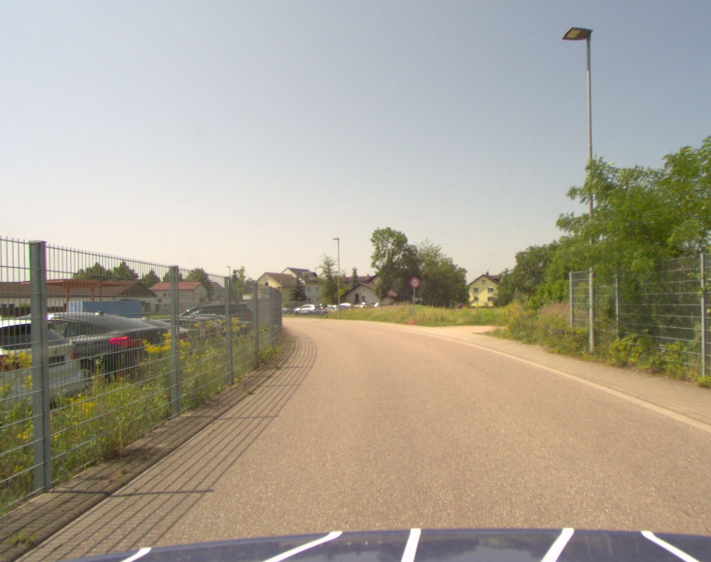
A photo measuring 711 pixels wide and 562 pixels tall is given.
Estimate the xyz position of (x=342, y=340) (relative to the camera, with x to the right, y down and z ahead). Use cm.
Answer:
(-42, 265, 1999)

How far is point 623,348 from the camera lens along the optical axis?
8646mm

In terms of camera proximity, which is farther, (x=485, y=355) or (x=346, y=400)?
(x=485, y=355)

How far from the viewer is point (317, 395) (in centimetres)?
838

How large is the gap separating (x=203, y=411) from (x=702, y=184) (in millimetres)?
9989

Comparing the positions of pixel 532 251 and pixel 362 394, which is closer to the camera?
pixel 362 394

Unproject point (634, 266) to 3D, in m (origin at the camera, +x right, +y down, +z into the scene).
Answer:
(5.45, -0.28, 8.13)

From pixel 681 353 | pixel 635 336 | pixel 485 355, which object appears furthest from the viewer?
pixel 485 355

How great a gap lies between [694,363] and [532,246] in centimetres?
7164

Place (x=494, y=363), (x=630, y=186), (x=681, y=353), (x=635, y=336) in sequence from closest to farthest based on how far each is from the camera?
(x=681, y=353) → (x=630, y=186) → (x=635, y=336) → (x=494, y=363)

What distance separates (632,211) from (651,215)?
1.10m

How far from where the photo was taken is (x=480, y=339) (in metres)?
17.0

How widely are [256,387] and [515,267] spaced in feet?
233

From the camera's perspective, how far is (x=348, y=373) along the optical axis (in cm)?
1075

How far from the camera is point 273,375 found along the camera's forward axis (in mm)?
10906

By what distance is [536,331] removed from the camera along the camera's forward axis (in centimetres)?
1396

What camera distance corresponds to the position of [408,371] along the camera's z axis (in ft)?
34.4

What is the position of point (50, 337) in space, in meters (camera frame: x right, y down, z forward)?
(-2.59, 0.50, 4.29)

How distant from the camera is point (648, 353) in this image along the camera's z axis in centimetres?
780

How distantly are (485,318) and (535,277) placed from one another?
5455 cm

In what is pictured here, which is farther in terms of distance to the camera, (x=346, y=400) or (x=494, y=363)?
(x=494, y=363)

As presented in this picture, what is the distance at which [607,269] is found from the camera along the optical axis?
800 centimetres

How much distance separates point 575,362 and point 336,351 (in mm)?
8135
